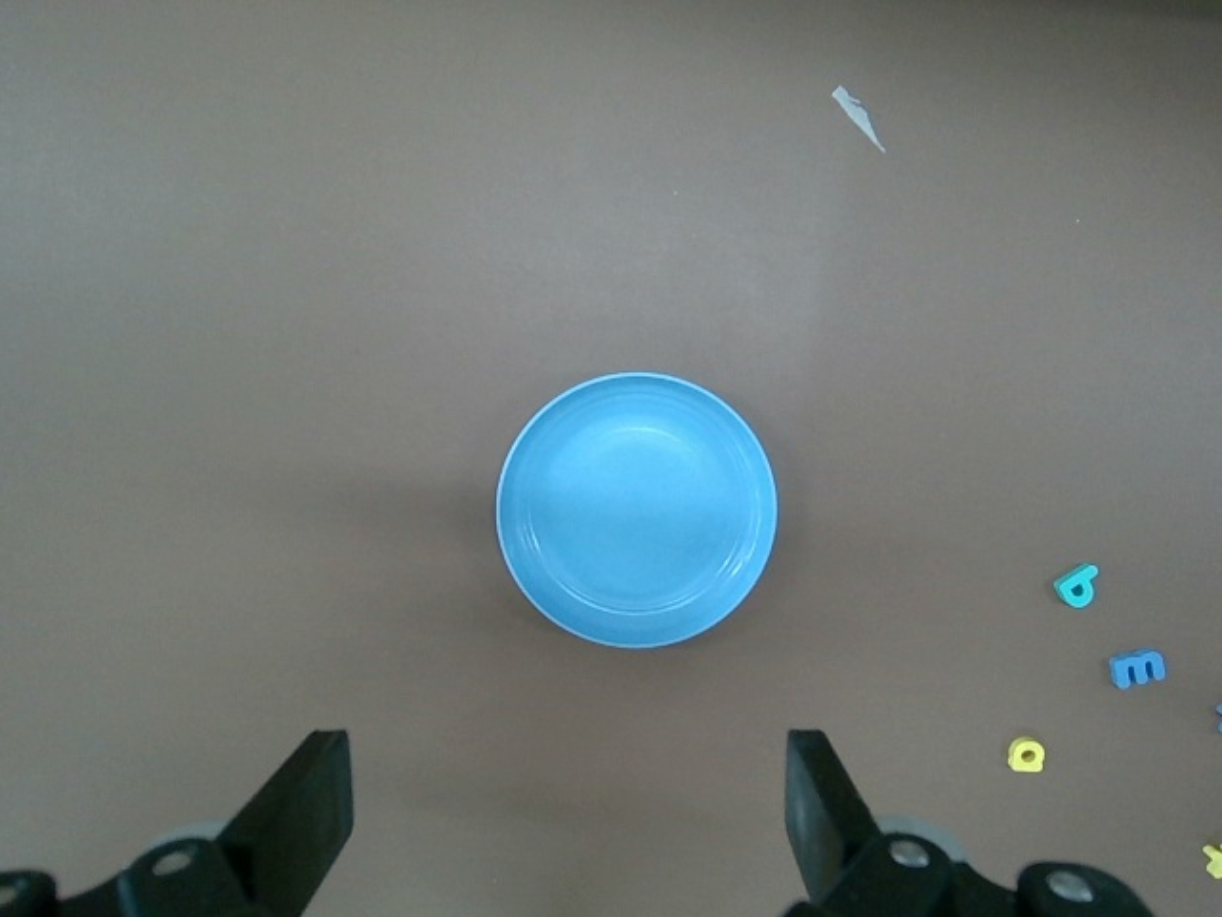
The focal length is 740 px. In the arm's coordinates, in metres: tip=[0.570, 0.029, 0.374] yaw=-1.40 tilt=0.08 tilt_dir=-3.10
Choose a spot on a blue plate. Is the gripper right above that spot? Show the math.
Blue plate: at (638, 488)
Where the gripper would land: (607, 468)
Gap right in the picture ~ 0.022 m
Gap up in the picture ~ -0.014 m
Picture right, in the arm's axes = (cos(yaw), sin(yaw)) = (cos(-1.40), sin(-1.40)) = (0.170, -0.985)
Picture up, in the arm's axes = (-sin(yaw), cos(yaw)) = (0.985, 0.170)
Move = gap right * picture right + gap up * picture up = 0.022 * (0.170, -0.985) + (-0.014) * (0.985, 0.170) = (-0.010, -0.024) m
Goal = tip + move = (0.570, 0.029) + (-0.010, -0.024) = (0.560, 0.005) m
Length of the move = sqrt((-0.010)**2 + (-0.024)**2) = 0.026 m
Lined up (within 0.02 m)? 0.026 >= 0.02, so no
